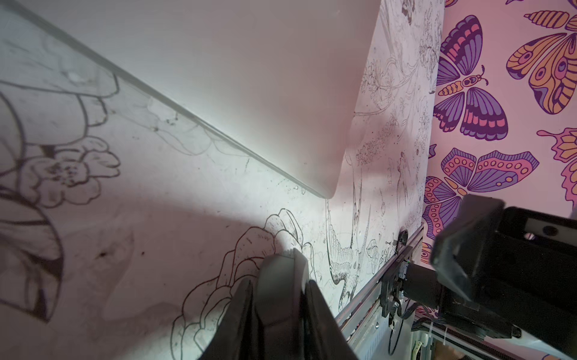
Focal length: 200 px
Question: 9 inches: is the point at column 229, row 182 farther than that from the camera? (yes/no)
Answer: No

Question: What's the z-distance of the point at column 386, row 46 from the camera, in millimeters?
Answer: 240

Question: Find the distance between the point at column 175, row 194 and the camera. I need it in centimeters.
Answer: 8.2

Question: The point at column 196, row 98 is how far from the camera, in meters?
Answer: 0.083

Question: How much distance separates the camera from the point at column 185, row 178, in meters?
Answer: 0.084

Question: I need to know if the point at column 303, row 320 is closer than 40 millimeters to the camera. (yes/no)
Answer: No

